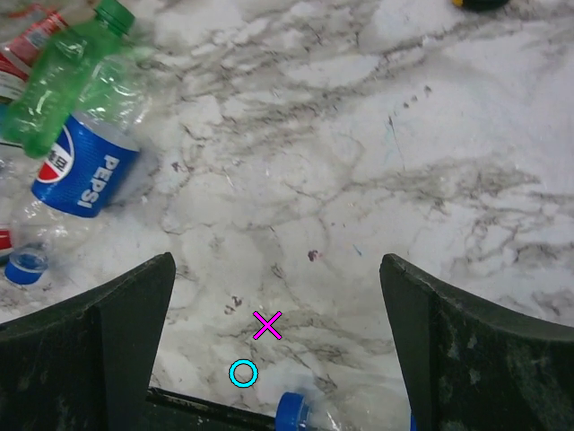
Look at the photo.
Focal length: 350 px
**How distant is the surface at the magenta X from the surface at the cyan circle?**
5 cm

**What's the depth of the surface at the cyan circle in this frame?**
30 cm

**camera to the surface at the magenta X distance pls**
30 cm

